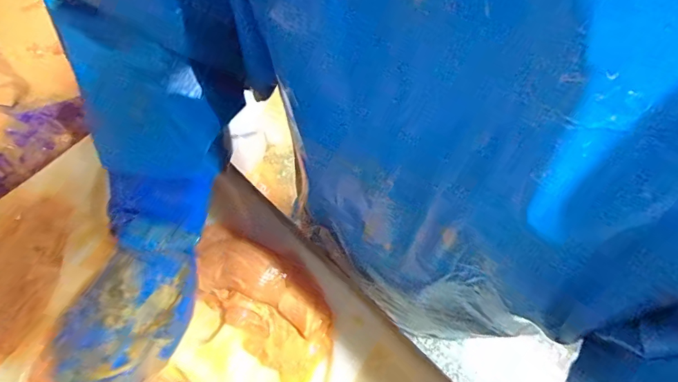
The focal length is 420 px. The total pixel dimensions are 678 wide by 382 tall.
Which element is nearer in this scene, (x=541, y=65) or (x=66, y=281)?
(x=541, y=65)

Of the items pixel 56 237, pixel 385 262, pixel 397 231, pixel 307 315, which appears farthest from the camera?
pixel 56 237

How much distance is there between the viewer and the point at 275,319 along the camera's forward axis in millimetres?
376

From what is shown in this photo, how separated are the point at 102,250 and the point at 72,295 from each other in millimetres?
47

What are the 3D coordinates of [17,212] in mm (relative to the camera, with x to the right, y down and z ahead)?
(-321, 21, 412)

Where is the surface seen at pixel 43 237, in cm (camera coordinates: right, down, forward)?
(-28.9, 4.6, 40.4)

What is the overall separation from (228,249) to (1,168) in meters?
0.27

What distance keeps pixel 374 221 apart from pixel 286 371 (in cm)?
17.8

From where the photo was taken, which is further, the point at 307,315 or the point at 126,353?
the point at 307,315

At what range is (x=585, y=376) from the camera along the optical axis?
9.05 inches

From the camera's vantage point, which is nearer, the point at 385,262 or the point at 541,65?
the point at 541,65

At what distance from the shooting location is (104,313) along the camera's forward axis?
0.29m

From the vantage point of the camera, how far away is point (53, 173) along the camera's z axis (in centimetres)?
43.4

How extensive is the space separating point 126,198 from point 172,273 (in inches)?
2.58

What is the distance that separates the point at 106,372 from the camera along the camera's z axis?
0.28 metres

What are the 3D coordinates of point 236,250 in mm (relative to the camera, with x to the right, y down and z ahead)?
(-93, 54, 382)

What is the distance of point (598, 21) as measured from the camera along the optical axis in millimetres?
121

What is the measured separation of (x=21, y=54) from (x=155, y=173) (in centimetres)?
39.2

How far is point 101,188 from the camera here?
0.43m

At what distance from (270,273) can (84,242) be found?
0.631 ft

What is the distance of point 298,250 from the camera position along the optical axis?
385mm

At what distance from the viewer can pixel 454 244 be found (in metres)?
0.23

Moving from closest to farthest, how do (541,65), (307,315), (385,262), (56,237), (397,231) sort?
(541,65), (397,231), (385,262), (307,315), (56,237)
